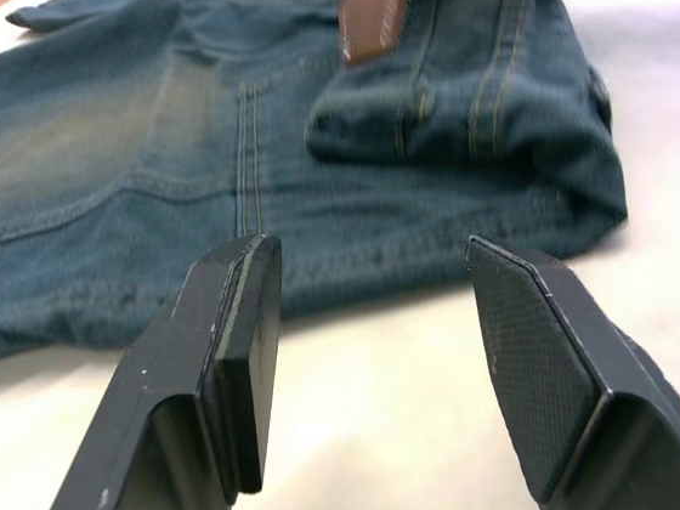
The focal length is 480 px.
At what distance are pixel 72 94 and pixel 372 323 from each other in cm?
26.2

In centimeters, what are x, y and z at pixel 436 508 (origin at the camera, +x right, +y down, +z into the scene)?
(2.2, 5.9, 11.0)

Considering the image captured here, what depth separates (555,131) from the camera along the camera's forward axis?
165 mm

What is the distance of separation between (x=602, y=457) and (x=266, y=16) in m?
0.309

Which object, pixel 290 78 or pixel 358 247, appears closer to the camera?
pixel 358 247

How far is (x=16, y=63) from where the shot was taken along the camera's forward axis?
332mm

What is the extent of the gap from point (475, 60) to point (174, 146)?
0.144 meters

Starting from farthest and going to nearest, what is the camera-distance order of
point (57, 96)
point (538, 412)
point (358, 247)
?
point (57, 96) → point (358, 247) → point (538, 412)

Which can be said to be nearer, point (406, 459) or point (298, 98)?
point (406, 459)

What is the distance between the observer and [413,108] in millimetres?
186

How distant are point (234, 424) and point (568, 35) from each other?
214mm

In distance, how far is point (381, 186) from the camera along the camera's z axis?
7.39 inches

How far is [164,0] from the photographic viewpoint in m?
0.320

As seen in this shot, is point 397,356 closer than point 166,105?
Yes

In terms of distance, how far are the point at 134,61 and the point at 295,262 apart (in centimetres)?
21.7

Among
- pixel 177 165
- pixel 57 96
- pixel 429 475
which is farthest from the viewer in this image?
pixel 57 96

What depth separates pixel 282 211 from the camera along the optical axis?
0.634 feet

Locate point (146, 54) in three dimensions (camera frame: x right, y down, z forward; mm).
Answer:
(-126, -130, 305)

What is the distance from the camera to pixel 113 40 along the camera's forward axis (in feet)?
1.053

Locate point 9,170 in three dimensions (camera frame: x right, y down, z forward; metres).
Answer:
(-0.179, -0.046, 0.254)

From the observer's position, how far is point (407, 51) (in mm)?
211

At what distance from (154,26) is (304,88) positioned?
150 mm

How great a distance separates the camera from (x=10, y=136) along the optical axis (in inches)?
11.01
